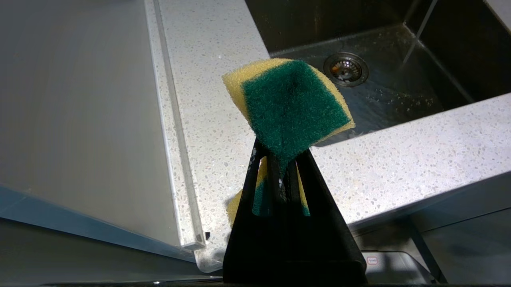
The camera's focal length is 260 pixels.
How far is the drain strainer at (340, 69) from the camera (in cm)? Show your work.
Real span ~ 12.0 cm
Endpoints: (323, 69), (368, 69)
Span in pixels = 368 - 323 = 45 px
Distance from the camera = focal length * real span / span in pixels = 260 * 12.0 / 45 = 69.3 cm
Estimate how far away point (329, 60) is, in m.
0.706
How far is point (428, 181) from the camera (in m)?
0.272
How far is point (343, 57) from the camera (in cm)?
71.0
